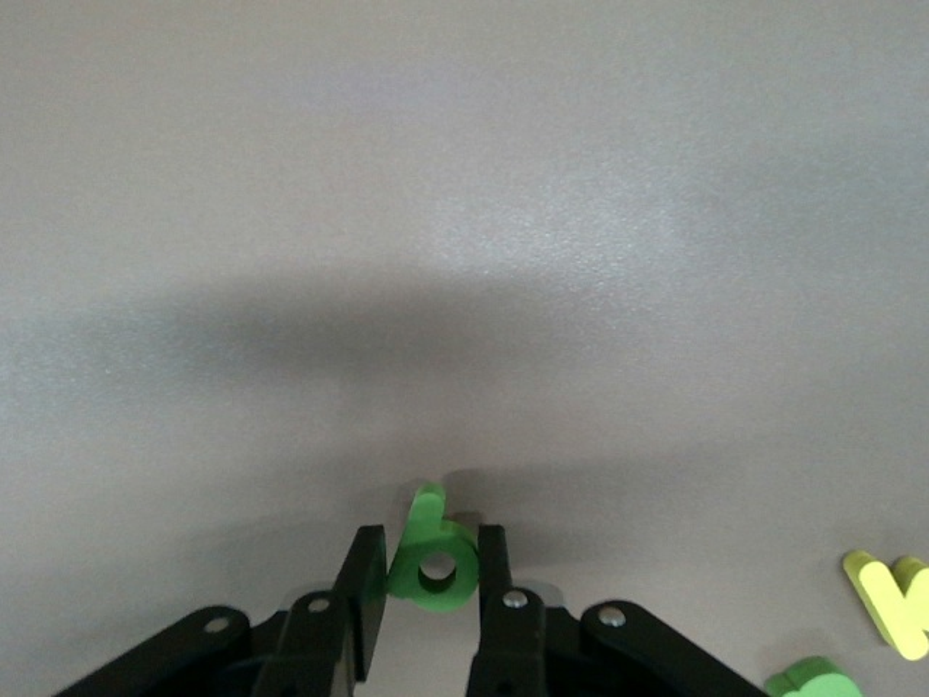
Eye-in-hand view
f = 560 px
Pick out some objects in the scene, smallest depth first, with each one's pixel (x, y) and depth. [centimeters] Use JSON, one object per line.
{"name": "green toy piece", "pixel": [426, 532], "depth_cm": 15.1}
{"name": "yellow toy letter", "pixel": [896, 600], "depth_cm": 16.2}

